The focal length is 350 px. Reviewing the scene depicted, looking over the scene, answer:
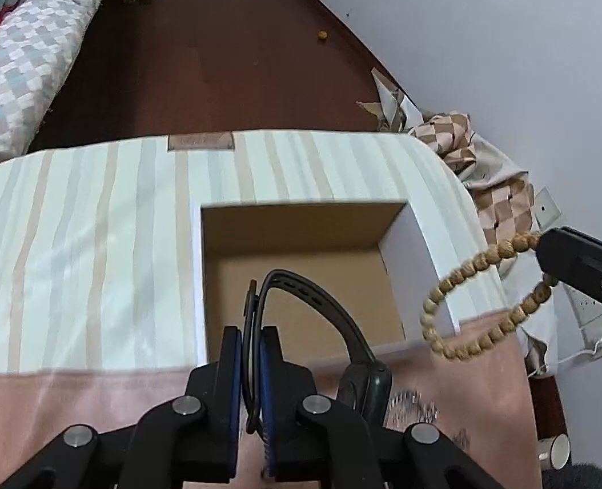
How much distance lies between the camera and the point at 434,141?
0.707m

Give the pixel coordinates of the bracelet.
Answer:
[467, 302]

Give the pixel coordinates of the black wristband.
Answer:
(321, 308)

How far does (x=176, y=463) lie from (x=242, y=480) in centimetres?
19.0

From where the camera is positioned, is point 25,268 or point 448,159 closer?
point 25,268

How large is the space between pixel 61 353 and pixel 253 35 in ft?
5.231

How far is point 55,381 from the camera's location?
0.668 ft

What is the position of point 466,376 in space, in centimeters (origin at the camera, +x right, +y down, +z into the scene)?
(15.8, 12.0, 28.5)

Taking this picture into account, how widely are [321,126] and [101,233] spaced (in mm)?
957

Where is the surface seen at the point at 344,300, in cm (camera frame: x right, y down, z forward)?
(3.8, 4.8, 29.7)

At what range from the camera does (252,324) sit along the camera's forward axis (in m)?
0.119

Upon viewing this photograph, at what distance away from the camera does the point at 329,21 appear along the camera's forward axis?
62.93 inches

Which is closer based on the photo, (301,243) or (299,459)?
(299,459)

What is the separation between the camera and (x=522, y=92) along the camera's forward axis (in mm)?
720

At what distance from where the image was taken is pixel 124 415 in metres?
0.209

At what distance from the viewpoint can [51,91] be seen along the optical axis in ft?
1.388

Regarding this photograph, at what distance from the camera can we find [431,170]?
0.412 m

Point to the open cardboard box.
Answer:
(344,275)

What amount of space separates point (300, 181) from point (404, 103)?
0.676m

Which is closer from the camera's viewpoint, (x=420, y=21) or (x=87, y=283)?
(x=87, y=283)
